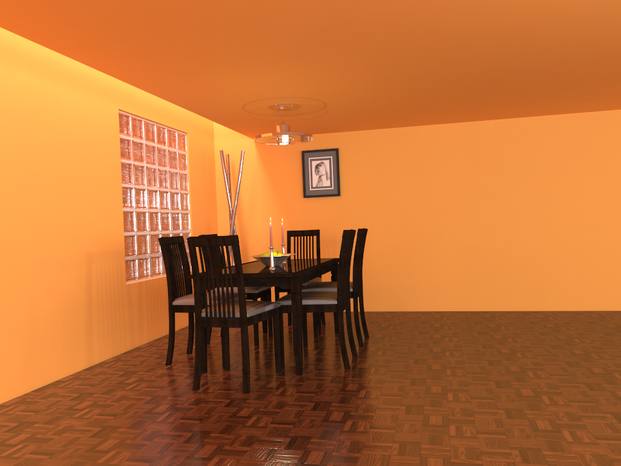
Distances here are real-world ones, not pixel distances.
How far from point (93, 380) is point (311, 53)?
7.15 feet

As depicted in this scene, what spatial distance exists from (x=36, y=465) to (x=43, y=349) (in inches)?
46.5

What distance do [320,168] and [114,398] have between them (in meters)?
3.05

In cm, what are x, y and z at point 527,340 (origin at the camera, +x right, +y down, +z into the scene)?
(147, 73, 364)

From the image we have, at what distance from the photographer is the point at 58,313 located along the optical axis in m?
3.14

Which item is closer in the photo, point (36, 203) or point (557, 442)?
point (557, 442)

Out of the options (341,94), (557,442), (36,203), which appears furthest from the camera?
(341,94)

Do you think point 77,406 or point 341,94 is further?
point 341,94

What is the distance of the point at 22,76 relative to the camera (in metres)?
2.93

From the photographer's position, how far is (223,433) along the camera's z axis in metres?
2.19

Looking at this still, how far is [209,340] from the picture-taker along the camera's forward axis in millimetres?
3922

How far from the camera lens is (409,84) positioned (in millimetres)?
3460

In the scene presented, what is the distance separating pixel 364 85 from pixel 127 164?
180 cm

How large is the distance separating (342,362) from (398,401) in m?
0.79

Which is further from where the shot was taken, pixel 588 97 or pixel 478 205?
pixel 478 205

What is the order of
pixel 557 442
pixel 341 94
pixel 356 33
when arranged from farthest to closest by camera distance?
1. pixel 341 94
2. pixel 356 33
3. pixel 557 442

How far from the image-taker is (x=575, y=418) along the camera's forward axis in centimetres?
220

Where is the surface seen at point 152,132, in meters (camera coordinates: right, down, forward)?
(-1.26, -0.80, 4.29)

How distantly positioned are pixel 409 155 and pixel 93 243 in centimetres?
288

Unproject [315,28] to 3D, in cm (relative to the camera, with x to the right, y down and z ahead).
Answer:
(2, -92, 241)

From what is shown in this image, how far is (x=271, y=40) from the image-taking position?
2.54m

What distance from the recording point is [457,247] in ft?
16.1

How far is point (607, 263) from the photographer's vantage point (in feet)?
15.2
